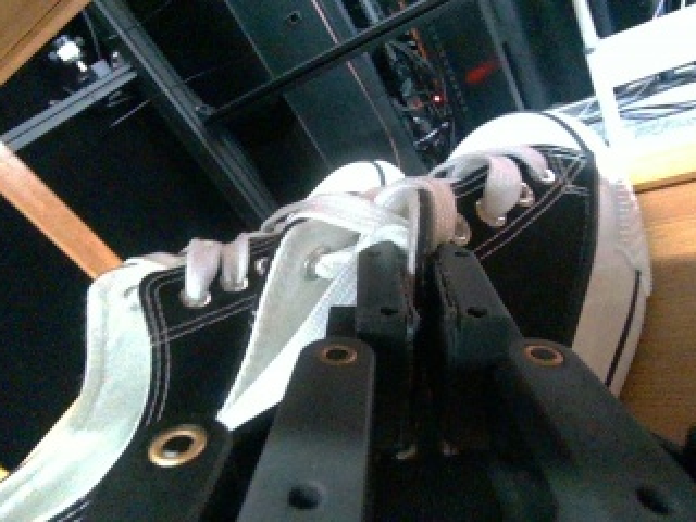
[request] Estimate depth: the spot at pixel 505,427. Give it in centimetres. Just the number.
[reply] 6.8
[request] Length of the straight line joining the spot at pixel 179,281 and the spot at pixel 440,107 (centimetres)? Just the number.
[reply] 165.3
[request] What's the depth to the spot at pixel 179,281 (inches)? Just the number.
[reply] 6.3
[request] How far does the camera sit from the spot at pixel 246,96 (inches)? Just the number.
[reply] 50.3
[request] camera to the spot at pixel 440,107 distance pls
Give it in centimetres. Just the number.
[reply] 166.9
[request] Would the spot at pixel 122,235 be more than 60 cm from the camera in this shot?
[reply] Yes.
